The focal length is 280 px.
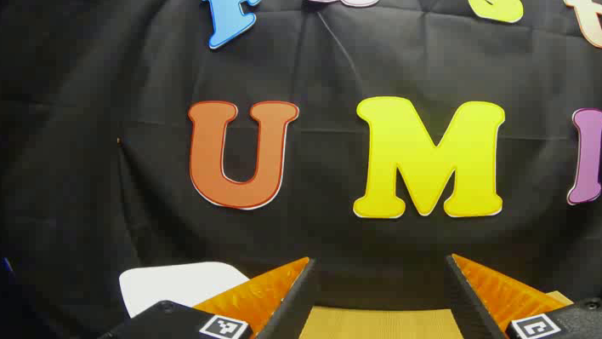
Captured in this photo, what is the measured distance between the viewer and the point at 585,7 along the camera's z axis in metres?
0.334

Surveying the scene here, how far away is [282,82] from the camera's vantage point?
1.984 ft

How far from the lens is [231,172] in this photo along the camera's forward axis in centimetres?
63.2

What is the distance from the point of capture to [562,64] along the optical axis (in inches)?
15.64

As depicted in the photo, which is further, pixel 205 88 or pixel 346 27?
pixel 205 88

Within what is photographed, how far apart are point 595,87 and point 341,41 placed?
700 mm

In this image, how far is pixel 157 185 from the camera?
27.05 inches

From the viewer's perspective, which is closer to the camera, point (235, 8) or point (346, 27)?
point (346, 27)

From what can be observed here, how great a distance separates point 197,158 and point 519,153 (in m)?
0.758

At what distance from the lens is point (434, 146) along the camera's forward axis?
1.641ft

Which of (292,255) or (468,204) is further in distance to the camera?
(292,255)

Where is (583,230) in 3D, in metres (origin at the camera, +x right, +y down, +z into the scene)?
(0.680, 0.209, 0.388)

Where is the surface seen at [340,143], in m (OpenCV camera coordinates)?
(0.082, -0.061, 0.559)

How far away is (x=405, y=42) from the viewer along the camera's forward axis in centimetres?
52.2

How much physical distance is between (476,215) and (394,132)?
26.9 centimetres

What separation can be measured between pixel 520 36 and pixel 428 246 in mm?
647

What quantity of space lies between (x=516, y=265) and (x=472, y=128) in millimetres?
395

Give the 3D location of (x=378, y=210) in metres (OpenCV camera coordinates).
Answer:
(0.156, 0.098, 0.535)

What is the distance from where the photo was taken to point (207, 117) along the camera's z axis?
655mm

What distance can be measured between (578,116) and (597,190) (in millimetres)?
231

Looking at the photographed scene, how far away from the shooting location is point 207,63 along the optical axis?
67.0 cm
